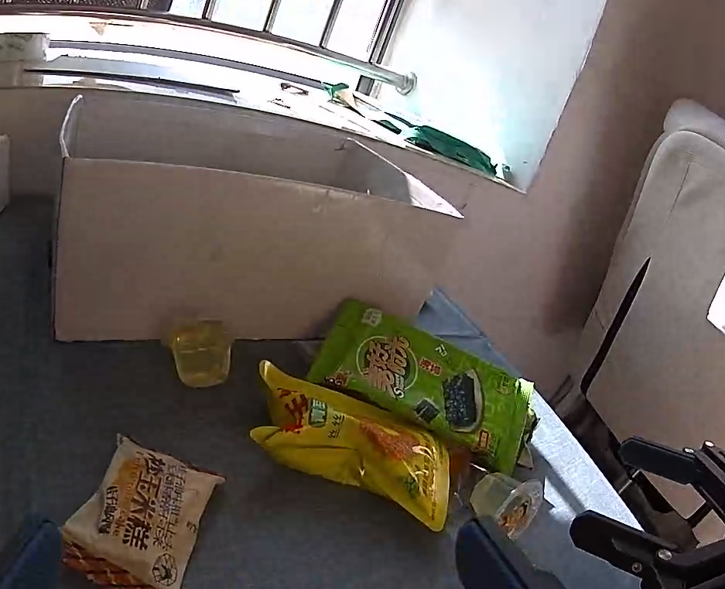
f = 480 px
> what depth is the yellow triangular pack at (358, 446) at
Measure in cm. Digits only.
23.9
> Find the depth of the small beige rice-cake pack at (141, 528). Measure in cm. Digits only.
16.0
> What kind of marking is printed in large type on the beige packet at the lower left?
dark Chinese characters
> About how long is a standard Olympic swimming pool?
An Olympic swimming pool is 50 metres long.
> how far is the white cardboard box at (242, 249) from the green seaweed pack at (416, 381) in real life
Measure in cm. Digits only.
13.8
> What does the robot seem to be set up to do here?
sort or pick up snacks
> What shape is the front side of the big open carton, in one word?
rectangular
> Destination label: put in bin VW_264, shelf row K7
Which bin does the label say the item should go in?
bin VW_264
